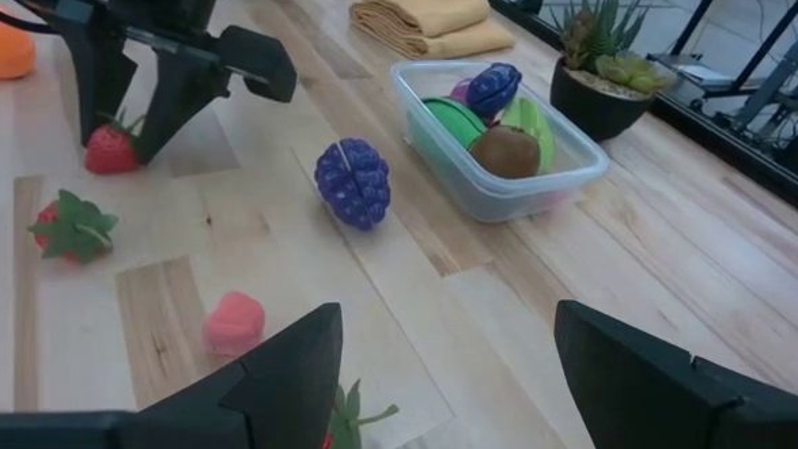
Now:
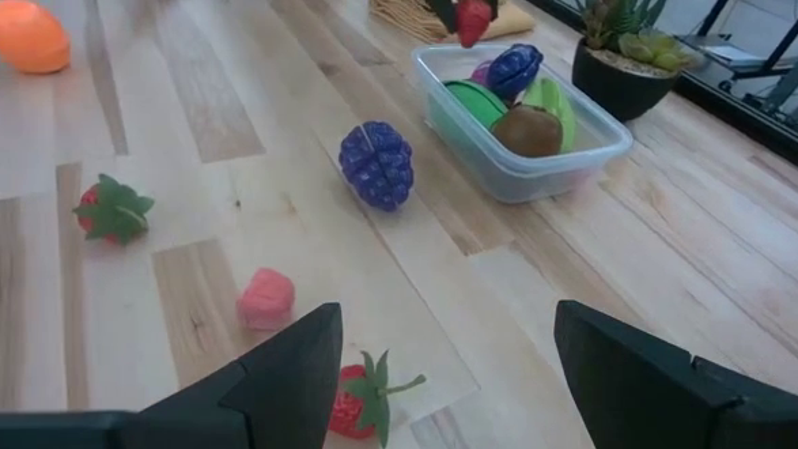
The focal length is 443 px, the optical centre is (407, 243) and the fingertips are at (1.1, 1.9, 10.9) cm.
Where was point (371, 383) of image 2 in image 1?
[342, 415]
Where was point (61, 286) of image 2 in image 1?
[13, 308]
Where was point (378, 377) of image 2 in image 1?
[349, 408]
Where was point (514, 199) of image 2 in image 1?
[492, 219]
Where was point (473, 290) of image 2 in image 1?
[449, 313]
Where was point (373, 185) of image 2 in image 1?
[349, 204]
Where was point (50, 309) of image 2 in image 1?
out of view
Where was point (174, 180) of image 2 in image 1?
[142, 196]
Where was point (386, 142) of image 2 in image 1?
[363, 160]
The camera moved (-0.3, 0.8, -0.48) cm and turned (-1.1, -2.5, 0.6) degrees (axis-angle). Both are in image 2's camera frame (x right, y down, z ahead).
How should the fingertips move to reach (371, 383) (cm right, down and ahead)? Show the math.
In image 1: (342, 415)
Lens distortion: small
With the camera's turn undone = (342, 415) rotated by (1.1, 2.5, -0.6) degrees = (364, 405)
Parallax in y = 405 - 383 = 22 px
Pixels from centre = 405 - 243 = 162 px
Depth = (focal length * move down - pixels from centre * move ahead) / parallax = (443 * 0.8 - 162 * (-0.48)) / 22 = (354.4 - (-77.76)) / 22 = 432.16 / 22 = 19.6 cm
Right of the camera = (x - centre x) * depth / focal length = (371 - 407) * 19.6 / 443 = -1.6 cm
Down from the camera = (y - centre y) * depth / focal length = (383 - 243) * 19.6 / 443 = 6.2 cm
From the fingertips = (right, down, depth) - fingertips = (-1.6, 6.2, 19.6) - (1.1, 1.9, 10.9) = (-2.7, 4.3, 8.7) cm
Between the fingers? no
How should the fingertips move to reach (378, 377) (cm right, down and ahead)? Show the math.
In image 1: (349, 408)
Lens distortion: small
With the camera's turn undone = (349, 408) rotated by (1.1, 2.5, -0.6) degrees = (371, 398)
Parallax in y = 398 - 377 = 21 px
Pixels from centre = 398 - 243 = 155 px
Depth = (focal length * move down - pixels from centre * move ahead) / parallax = (443 * 0.8 - 155 * (-0.48)) / 21 = (354.4 - (-74.4)) / 21 = 428.8 / 21 = 20.4 cm
Right of the camera = (x - centre x) * depth / focal length = (378 - 407) * 20.4 / 443 = -1.3 cm
Down from the camera = (y - centre y) * depth / focal length = (377 - 243) * 20.4 / 443 = 6.2 cm
From the fingertips = (right, down, depth) - fingertips = (-1.3, 6.2, 20.4) - (1.1, 1.9, 10.9) = (-2.4, 4.3, 9.5) cm
Between the fingers? no
